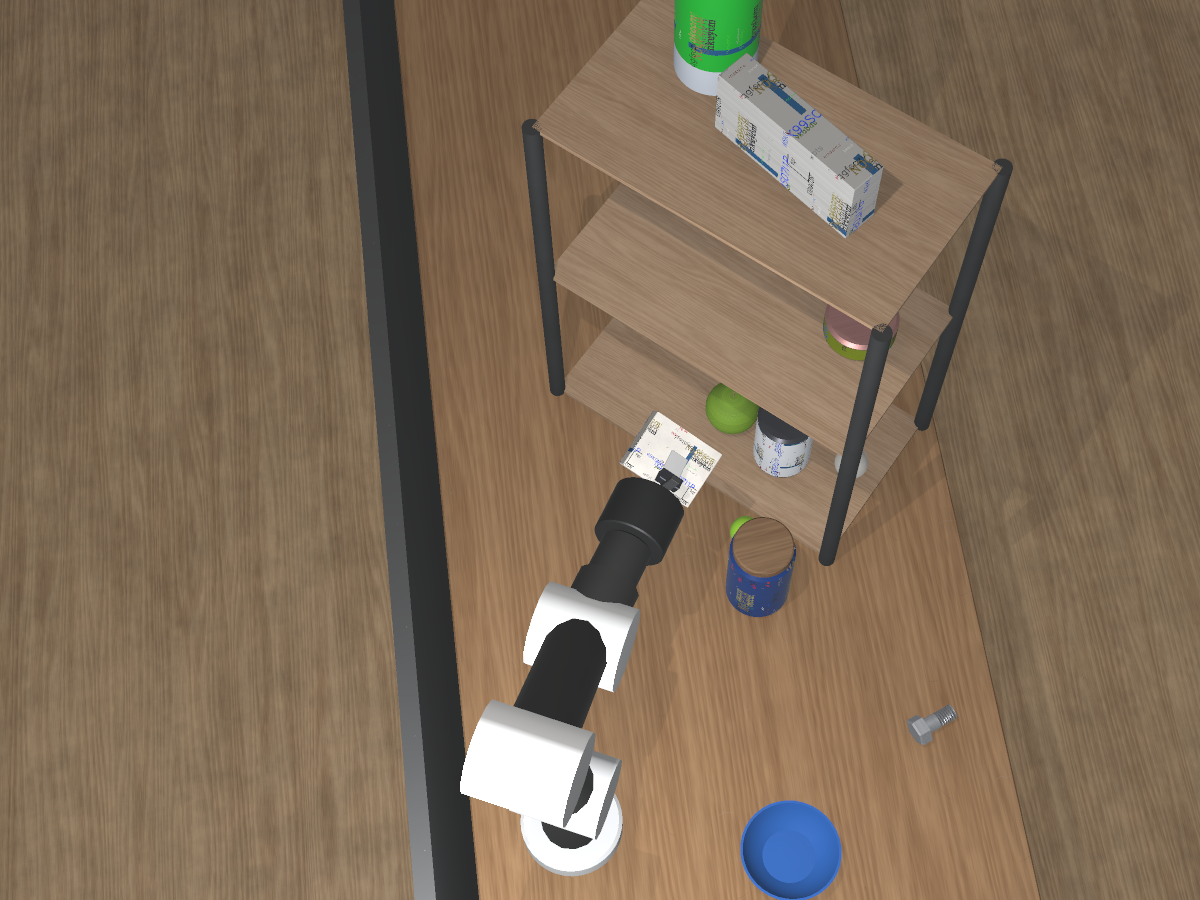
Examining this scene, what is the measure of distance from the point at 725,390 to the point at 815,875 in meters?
0.617

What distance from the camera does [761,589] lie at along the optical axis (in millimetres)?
2187

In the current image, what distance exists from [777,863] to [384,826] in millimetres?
934

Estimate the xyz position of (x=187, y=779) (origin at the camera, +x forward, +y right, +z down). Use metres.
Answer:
(2.936, -0.665, 0.531)

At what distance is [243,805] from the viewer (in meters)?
2.916

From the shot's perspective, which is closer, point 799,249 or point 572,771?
point 572,771

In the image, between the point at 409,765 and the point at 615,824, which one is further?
the point at 615,824

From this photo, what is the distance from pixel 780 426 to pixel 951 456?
37.67 inches

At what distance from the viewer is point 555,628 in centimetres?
188.1

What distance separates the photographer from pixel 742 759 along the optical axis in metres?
2.208

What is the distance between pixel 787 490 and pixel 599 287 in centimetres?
40.2

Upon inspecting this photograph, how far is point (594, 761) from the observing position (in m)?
1.973

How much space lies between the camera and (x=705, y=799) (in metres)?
2.188

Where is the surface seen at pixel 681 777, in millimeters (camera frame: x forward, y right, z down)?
(2200, 98, 396)

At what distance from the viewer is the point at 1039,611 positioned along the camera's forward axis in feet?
9.910

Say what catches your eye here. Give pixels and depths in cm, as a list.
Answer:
- bolt [930, 724]: 219.5 cm
- box [797, 145]: 176.1 cm

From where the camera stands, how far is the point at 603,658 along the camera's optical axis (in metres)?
1.864
